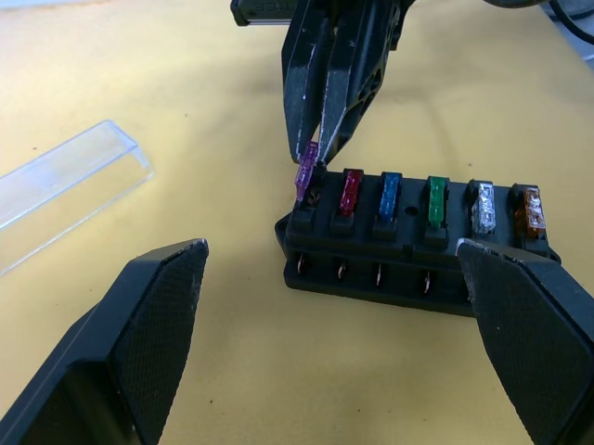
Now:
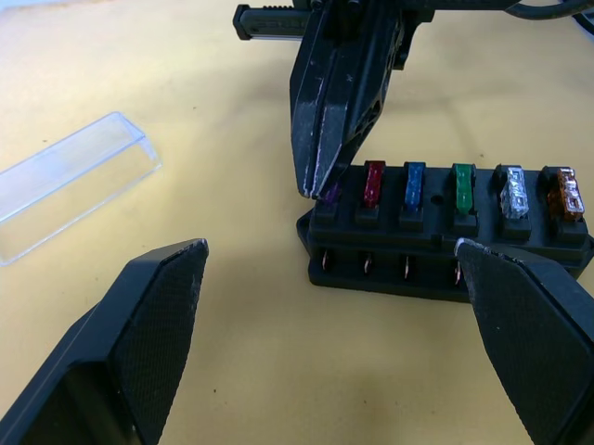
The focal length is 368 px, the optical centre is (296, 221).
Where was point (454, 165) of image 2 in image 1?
[429, 177]
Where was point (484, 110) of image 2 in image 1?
[467, 121]
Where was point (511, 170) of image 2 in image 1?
[483, 185]
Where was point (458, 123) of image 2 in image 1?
[441, 134]
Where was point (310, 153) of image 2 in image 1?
moved
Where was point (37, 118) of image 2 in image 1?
[29, 124]
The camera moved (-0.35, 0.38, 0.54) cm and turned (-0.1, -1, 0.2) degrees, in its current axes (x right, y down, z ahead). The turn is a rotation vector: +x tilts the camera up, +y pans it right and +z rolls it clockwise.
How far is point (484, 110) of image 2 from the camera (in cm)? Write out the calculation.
Match in image 1: (467, 121)
Lens distortion: small
With the camera's turn undone = (467, 121) rotated by (0.1, 1, -0.2) degrees = (475, 119)
Disparity in x = 475 − 484 = -9 px, too small to triangulate
Estimated depth ≈ 20.4 cm
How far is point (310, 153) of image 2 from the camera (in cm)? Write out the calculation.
Match in image 1: it moved, so can't triangulate
Estimated depth ≈ 11.2 cm
